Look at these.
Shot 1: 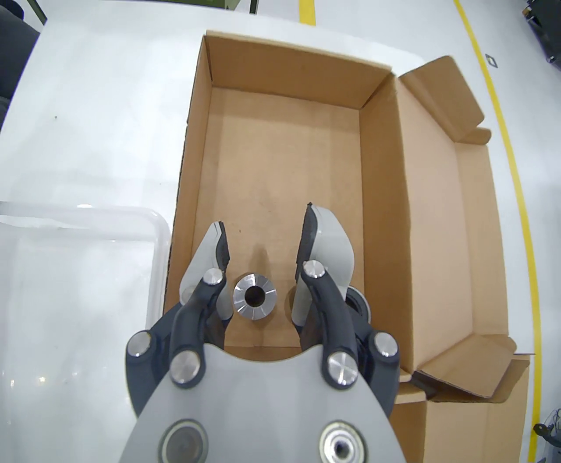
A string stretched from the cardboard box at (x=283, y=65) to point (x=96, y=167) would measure 241 mm.
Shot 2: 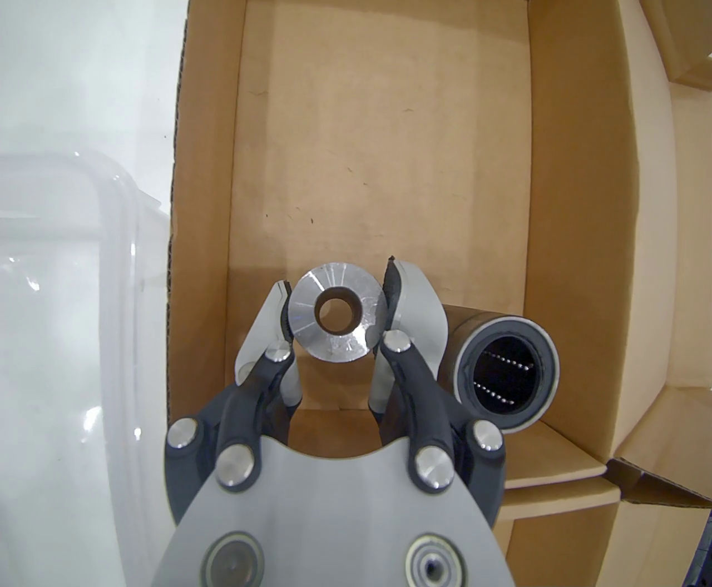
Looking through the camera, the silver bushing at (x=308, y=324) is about 106 mm away.
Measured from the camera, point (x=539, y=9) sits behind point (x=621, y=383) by 45 mm.
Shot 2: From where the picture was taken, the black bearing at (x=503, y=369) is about 124 mm away.
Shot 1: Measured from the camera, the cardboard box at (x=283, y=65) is 230 mm away.
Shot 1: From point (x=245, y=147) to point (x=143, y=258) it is 169 mm.
